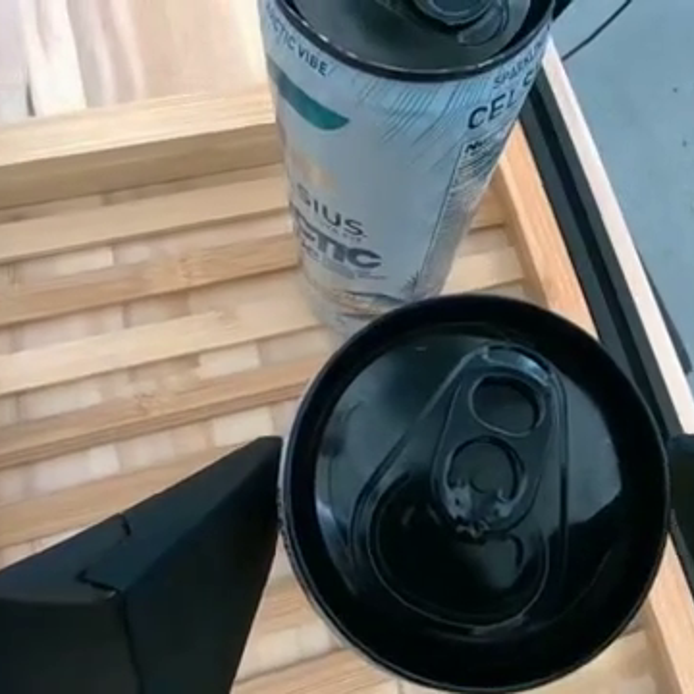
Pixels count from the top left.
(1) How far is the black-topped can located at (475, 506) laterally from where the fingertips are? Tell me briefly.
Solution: 3mm to the left, roughly.
